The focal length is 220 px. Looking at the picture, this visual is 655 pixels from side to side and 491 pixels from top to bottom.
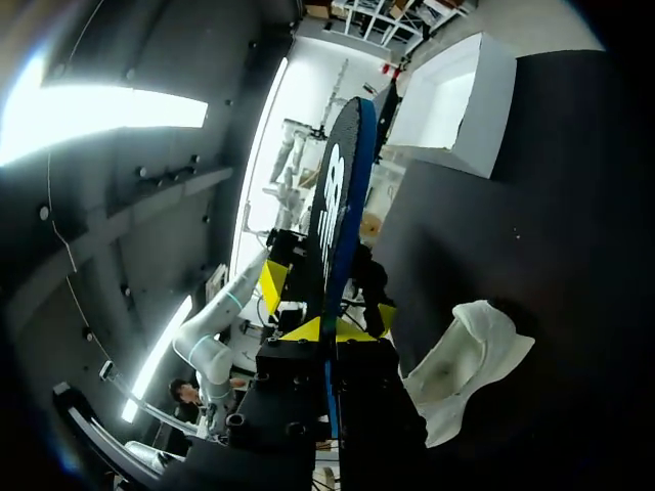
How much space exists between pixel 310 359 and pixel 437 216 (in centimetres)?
45.4

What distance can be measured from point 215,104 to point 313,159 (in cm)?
232.6

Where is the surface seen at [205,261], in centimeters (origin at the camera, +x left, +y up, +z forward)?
(311.4, -50.5, 480.5)

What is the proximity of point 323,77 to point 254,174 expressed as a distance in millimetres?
2661

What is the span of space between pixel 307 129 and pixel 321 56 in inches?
143.09

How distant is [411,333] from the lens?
0.405 metres

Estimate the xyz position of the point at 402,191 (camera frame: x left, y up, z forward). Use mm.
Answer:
(-238, 160, 662)

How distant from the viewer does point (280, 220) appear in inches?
74.25

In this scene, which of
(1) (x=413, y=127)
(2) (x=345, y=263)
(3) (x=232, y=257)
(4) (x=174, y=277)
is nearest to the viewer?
(2) (x=345, y=263)

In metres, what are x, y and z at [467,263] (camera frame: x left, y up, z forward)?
(-0.235, -0.038, 0.315)

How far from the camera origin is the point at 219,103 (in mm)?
3215

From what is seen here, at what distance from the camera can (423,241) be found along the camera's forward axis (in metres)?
0.478

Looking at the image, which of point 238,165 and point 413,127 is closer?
point 413,127

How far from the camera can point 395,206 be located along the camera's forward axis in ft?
2.284

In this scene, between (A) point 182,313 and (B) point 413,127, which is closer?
(B) point 413,127

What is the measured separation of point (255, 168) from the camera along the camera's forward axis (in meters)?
4.504

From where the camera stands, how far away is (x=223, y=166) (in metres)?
4.235

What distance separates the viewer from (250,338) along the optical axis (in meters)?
5.450

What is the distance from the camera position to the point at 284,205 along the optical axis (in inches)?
64.61

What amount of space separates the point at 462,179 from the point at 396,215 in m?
0.306

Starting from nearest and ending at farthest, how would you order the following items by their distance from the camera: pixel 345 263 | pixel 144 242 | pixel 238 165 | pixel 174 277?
pixel 345 263
pixel 144 242
pixel 174 277
pixel 238 165

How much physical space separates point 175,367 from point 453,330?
4713mm

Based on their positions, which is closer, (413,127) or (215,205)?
(413,127)
